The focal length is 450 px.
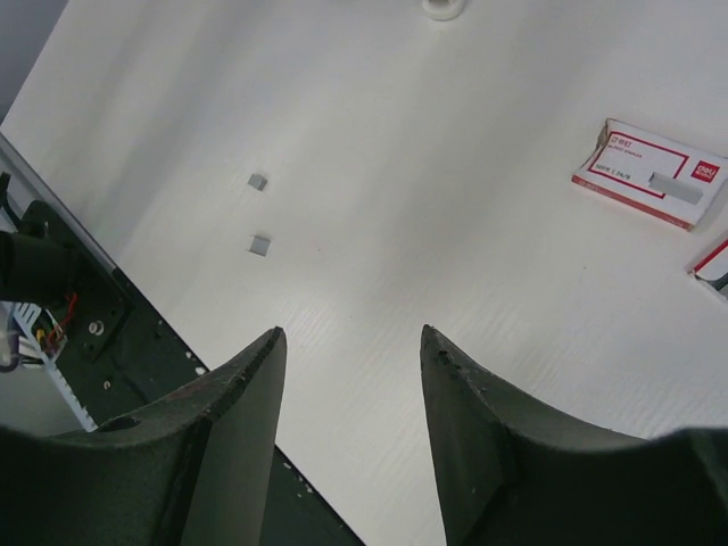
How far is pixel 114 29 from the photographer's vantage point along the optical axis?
1.558 feet

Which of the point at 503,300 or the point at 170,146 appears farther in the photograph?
the point at 170,146

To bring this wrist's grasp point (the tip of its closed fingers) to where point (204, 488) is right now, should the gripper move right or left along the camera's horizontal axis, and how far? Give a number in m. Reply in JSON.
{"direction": "left", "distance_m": 0.022}

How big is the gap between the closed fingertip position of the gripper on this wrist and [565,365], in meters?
0.164

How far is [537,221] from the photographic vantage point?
0.273m

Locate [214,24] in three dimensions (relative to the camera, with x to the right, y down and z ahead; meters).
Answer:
(-0.140, -0.236, 0.413)

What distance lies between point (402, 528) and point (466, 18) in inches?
13.61

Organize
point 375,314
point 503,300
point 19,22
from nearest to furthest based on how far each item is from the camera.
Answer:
1. point 503,300
2. point 375,314
3. point 19,22

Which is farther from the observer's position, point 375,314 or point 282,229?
point 282,229

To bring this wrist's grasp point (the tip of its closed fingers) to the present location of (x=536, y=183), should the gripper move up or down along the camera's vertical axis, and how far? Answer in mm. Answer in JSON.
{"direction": "up", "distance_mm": 78}

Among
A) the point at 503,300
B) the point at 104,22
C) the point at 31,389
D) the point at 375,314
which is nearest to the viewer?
the point at 503,300

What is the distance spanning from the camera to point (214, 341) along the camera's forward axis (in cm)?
36.1

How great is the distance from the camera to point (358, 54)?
343 mm

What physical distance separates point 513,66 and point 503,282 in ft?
0.472

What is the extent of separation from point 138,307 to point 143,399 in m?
0.082

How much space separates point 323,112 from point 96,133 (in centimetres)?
27.5

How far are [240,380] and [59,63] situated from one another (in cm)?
59.0

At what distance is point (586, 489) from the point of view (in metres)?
0.049

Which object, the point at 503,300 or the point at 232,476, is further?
the point at 503,300

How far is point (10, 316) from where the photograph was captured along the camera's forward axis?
0.474 metres

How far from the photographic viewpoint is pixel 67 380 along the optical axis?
421 mm

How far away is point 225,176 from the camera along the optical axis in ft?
1.249

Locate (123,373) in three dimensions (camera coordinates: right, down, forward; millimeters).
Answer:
(-214, 86, 393)

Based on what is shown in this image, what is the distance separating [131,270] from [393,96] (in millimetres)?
283

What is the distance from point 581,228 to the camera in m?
0.262

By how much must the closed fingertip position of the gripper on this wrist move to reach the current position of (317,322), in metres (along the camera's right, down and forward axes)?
(-0.030, 0.013, 0.176)

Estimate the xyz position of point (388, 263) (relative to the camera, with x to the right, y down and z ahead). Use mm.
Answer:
(17, -9, 309)
